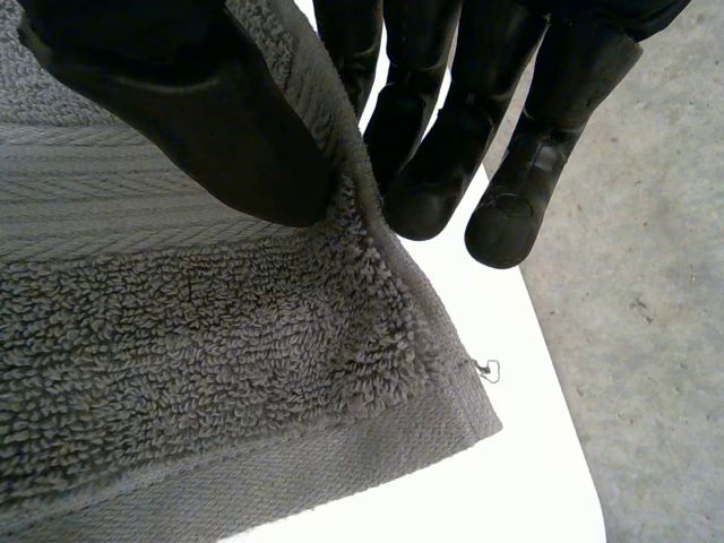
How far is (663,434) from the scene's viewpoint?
0.467 m

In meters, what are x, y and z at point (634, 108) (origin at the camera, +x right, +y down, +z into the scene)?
(0.288, -0.167, 0.460)

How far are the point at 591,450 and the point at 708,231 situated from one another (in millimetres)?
270

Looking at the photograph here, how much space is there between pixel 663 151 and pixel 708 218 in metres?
0.080

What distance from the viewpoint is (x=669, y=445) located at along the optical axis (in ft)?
1.525

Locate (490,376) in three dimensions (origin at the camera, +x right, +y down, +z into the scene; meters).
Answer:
(0.127, 0.104, 0.426)

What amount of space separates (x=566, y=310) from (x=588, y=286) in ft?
0.122

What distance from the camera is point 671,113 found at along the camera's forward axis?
0.442 metres

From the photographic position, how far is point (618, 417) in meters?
0.492

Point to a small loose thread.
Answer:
[487, 367]

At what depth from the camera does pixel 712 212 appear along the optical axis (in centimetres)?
42.9

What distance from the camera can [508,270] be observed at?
516 mm

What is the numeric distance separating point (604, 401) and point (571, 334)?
81mm

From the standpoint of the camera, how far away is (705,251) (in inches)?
17.11

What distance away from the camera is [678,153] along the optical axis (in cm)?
44.1
